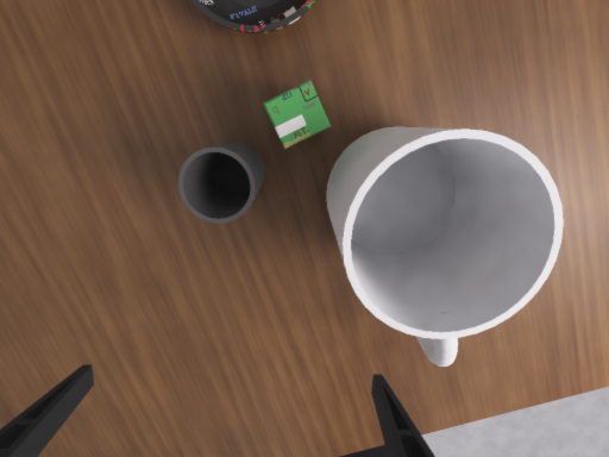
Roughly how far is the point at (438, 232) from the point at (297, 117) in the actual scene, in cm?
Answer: 12.3 cm
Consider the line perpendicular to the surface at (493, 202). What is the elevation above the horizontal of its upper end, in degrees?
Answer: 0°
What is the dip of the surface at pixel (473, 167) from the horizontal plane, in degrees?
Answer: 90°
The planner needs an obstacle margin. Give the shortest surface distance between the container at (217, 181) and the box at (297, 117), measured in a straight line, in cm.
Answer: 1.8 cm
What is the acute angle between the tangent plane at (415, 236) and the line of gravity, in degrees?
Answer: 90°
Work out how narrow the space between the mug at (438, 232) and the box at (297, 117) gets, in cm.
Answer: 1.9 cm
